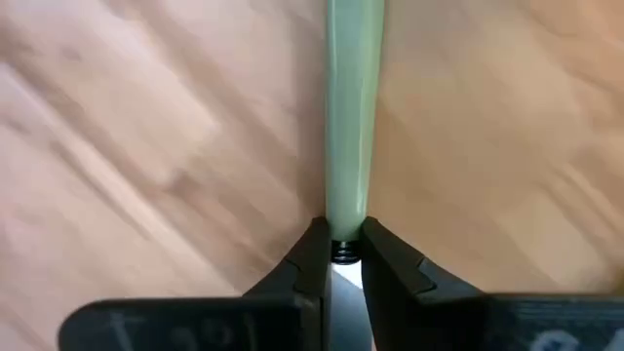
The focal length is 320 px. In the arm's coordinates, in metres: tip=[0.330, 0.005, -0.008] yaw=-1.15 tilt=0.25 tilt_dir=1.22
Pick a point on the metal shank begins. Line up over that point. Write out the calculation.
Metal shank begins: pixel (340, 250)
Spot straight below the gripper: (348, 228)
Error right in the picture: about -0.001 m
Error up in the picture: about -0.003 m
Picture right, in the arm's axes = (cos(yaw), sin(yaw)) = (cos(-1.15), sin(-1.15)) = (0.408, -0.913)
Picture up, in the arm's axes = (-sin(yaw), cos(yaw)) = (0.913, 0.408)
Move = error right * picture right + error up * picture up = -0.001 * (0.408, -0.913) + (-0.003) * (0.913, 0.408) = (-0.003, 0.000) m
Goal = tip + move = (0.330, 0.005) + (-0.003, 0.000) = (0.327, 0.005) m
Length of the move = sqrt((-0.003)^2 + 0.000^2) = 0.003 m
Lined up already (within 0.02 m)? 0.003 < 0.02, so yes
